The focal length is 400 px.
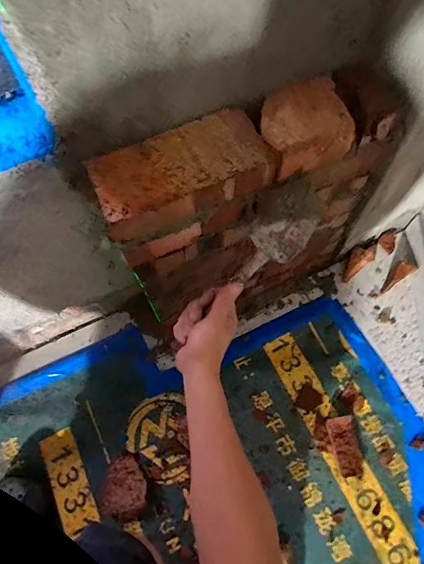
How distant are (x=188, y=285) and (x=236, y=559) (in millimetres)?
384

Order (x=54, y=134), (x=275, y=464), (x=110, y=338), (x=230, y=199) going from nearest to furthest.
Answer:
(x=54, y=134) < (x=230, y=199) < (x=275, y=464) < (x=110, y=338)

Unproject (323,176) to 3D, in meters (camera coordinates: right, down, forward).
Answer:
(0.159, -0.151, 0.566)

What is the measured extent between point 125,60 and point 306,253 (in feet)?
1.761

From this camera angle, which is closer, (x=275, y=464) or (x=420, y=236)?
(x=275, y=464)

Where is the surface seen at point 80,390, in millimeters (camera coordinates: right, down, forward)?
(-278, 229, 838)

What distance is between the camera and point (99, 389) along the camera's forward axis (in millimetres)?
842

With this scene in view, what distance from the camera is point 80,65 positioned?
1.283 feet

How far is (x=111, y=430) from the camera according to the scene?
807mm

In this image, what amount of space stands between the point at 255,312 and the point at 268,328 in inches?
1.80

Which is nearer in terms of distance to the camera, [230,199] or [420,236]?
[230,199]

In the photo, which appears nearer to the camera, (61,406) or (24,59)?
(24,59)

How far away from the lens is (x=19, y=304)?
2.316ft

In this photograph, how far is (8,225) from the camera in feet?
1.719

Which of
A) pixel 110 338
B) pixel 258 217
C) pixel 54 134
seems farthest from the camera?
pixel 110 338

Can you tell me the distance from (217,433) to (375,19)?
546 millimetres

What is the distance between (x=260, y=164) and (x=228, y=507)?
0.401 metres

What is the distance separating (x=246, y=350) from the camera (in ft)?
2.790

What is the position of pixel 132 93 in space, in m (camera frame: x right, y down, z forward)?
(-0.088, -0.209, 0.440)

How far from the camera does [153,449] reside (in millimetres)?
791

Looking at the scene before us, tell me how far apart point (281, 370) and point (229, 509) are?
0.411 m

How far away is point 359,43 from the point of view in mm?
517

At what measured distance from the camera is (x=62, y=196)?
0.522 m
